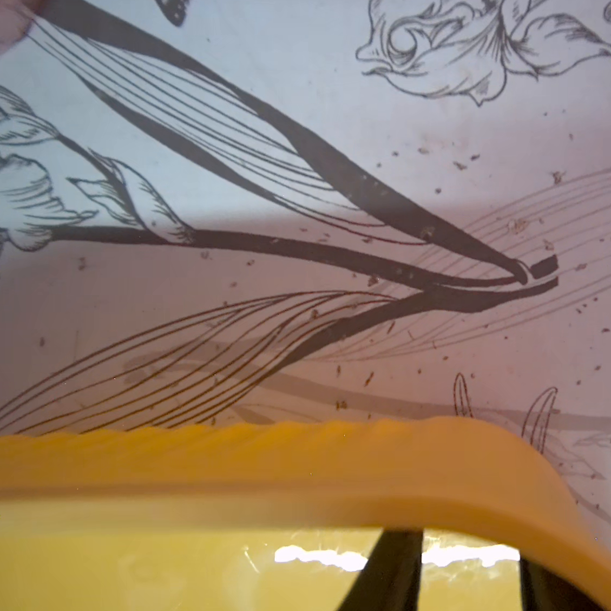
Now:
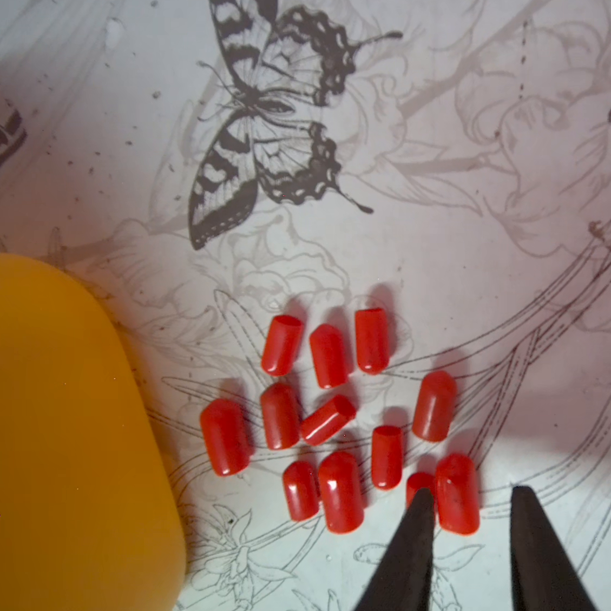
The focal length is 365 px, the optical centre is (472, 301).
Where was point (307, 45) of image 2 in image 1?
out of view
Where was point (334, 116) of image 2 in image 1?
out of view
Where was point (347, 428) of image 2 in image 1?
out of view
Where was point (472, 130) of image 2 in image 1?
out of view
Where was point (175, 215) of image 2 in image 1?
out of view
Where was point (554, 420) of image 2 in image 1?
out of view
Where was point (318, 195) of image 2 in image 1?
out of view
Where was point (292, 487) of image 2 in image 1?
out of view
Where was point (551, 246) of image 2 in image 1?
out of view
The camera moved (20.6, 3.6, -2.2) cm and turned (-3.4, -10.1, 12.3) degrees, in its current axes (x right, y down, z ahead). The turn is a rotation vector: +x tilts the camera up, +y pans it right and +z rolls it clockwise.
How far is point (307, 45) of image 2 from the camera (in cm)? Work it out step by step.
In image 1: out of view, so can't triangulate
Depth ≈ 10.7 cm
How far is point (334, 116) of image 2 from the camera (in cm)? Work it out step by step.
In image 1: out of view, so can't triangulate
Depth ≈ 10.8 cm
